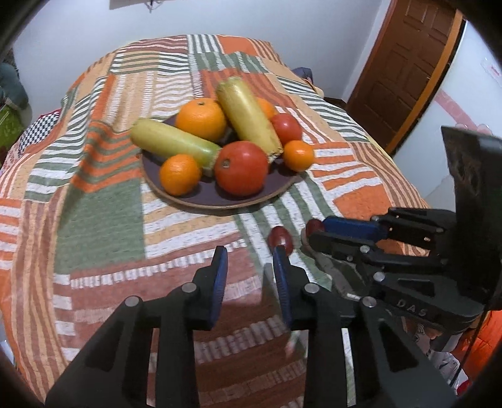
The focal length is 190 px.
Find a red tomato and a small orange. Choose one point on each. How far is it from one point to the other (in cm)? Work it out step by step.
Red tomato: pixel (241, 166), depth ≈ 15.6 cm
Small orange: pixel (180, 173), depth ≈ 15.4 cm
Offset across the image ≈ 5.2 cm
Depth offset = 15.6 − 15.4 = 0.2 cm
Total distance = √(offset across the image² + depth offset²) = √(5.2² + 0.2²) = 5.2 cm
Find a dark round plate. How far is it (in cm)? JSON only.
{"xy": [208, 196], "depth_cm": 18.0}
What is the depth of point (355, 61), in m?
1.443
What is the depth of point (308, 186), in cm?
20.6
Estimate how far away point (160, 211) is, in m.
0.171
